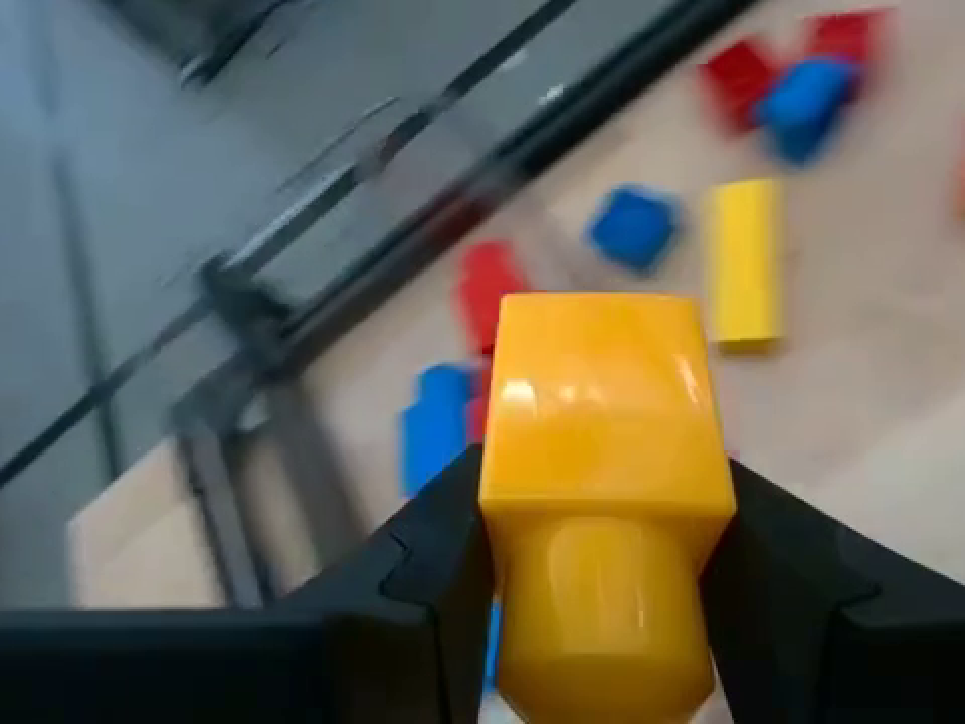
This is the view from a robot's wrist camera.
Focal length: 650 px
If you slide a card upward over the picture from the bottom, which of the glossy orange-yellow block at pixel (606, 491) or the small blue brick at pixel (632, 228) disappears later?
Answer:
The small blue brick
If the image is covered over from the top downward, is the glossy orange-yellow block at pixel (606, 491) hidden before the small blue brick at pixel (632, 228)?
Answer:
No
